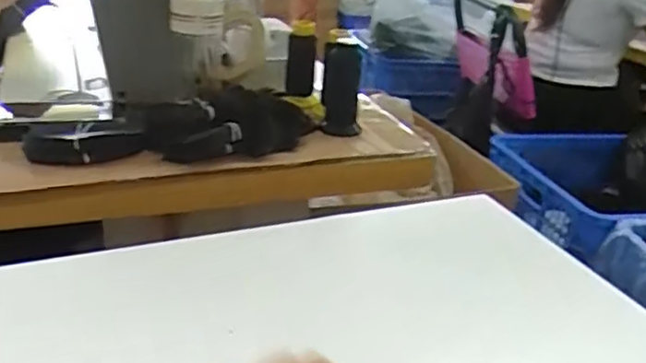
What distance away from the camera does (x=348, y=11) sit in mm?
2680

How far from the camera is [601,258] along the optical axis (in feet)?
3.58

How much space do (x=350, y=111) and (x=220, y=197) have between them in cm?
21.2

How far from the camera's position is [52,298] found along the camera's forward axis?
0.60m

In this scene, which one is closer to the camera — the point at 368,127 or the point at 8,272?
the point at 8,272

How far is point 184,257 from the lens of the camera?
630mm

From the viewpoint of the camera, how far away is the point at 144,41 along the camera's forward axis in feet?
3.11

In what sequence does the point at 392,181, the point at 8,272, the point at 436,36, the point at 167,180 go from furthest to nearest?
the point at 436,36 → the point at 392,181 → the point at 167,180 → the point at 8,272

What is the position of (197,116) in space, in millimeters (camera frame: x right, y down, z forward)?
(-144, -75, 746)

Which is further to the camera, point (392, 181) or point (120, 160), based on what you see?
point (392, 181)

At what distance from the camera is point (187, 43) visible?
2.893 ft

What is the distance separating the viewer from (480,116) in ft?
5.20

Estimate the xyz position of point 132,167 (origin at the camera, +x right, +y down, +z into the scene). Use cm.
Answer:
(-21.2, -1.6, 71.9)

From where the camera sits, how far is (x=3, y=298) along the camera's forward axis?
582 mm

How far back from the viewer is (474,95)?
5.366 feet

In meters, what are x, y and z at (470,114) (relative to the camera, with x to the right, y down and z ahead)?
(0.375, -0.170, 1.647)

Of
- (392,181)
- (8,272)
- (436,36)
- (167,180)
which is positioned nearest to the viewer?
(8,272)

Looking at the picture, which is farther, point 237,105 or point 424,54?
point 424,54

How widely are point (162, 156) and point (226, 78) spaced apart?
21.5 centimetres

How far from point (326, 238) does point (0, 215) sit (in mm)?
341

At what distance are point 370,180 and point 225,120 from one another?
7.76 inches

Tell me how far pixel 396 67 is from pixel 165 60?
0.96 metres

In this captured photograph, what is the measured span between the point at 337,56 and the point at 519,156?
681 mm
